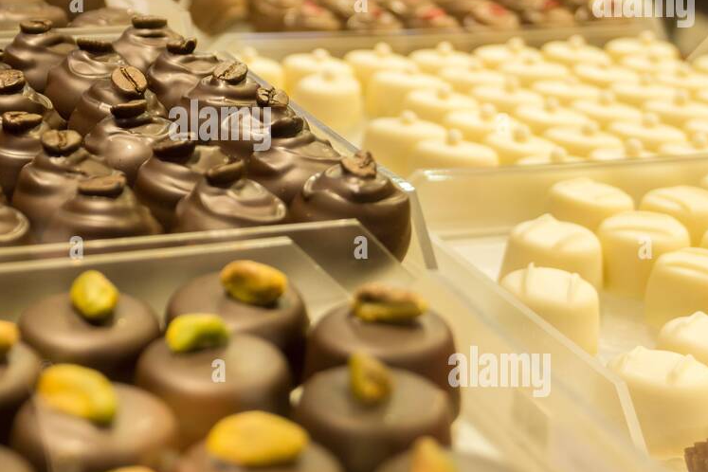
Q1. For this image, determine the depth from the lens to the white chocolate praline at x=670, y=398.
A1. 37.4 centimetres.

